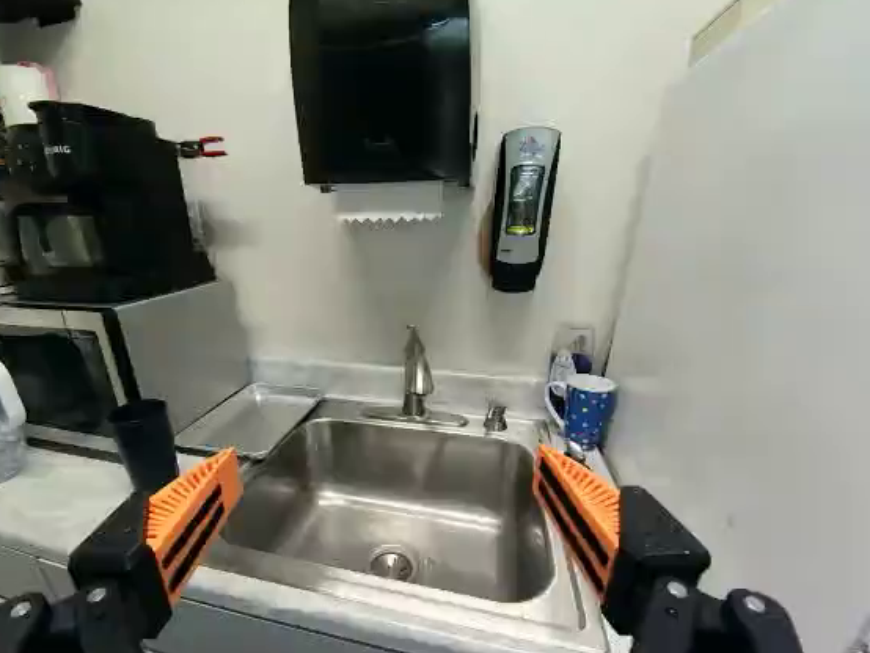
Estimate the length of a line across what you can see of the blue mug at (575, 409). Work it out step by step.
Physical size ≈ 13.7 cm
Edge pixels: (566, 438), (587, 375)
Size in pixels = sqrt((587 - 566)^2 + (438 - 375)^2) = 66 px
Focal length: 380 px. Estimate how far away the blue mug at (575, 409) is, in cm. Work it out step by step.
Distance = focal length * physical size / size in pixels = 380 * 13.7 / 66 = 78.9 cm
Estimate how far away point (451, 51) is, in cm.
55.4
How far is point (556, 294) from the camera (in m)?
0.847
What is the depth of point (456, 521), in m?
0.851
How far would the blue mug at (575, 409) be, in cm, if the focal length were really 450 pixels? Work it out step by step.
Distance = focal length * physical size / size in pixels = 450 * 13.7 / 66 = 93.4 cm
